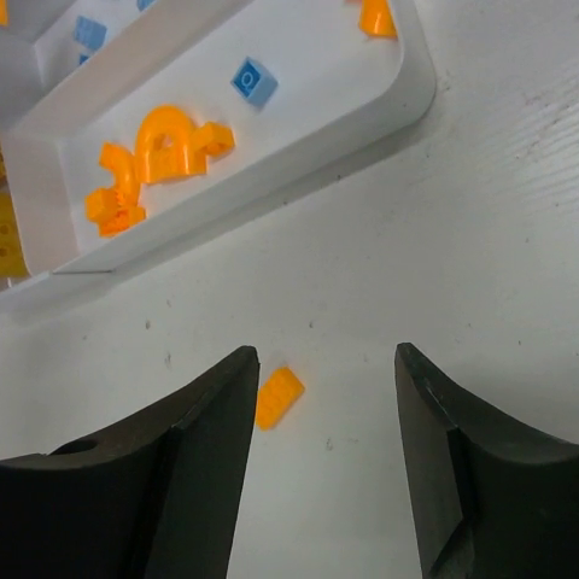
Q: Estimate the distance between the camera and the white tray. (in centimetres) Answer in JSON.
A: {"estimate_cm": 21.7}
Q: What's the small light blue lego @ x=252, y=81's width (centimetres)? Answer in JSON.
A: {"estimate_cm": 1.9}
